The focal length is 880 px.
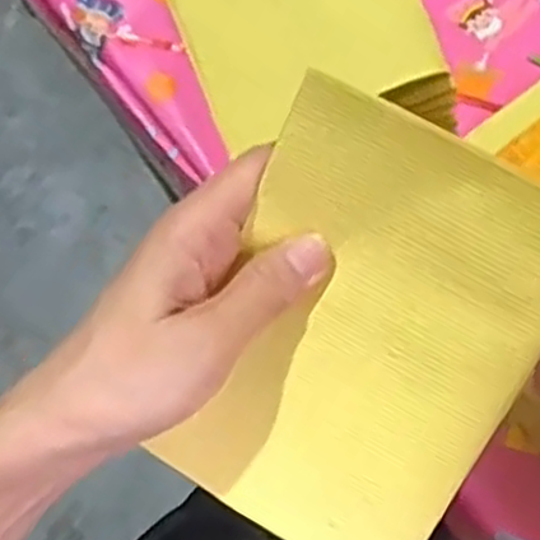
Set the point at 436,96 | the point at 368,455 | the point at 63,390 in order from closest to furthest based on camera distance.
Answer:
the point at 63,390, the point at 368,455, the point at 436,96

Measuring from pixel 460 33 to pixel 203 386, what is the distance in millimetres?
323

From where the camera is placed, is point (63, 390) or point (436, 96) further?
point (436, 96)

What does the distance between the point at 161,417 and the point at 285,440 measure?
0.058 m

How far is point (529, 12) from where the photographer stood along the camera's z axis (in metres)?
0.525

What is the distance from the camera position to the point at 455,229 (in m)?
0.304

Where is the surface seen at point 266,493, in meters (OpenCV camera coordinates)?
(-0.001, 0.085, 0.334)

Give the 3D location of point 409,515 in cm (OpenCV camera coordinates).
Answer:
(5.2, 9.2, 32.3)

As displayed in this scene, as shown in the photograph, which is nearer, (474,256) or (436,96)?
(474,256)

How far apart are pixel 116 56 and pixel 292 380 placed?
286 mm

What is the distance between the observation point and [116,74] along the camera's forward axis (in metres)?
0.541

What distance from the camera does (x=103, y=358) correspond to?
288mm

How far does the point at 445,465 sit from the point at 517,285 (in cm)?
7.3

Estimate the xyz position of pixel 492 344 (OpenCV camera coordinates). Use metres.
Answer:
(0.079, 0.026, 0.306)

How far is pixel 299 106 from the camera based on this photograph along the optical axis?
298mm

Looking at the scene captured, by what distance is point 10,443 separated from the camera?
0.969 ft

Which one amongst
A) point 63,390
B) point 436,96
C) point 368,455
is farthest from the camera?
point 436,96

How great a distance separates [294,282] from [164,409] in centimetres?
6.3

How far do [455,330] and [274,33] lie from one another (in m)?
0.239

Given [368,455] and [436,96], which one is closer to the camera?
[368,455]

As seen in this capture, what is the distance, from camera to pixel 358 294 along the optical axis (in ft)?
1.044

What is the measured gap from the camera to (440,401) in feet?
1.037

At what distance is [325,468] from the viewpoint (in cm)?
32.9
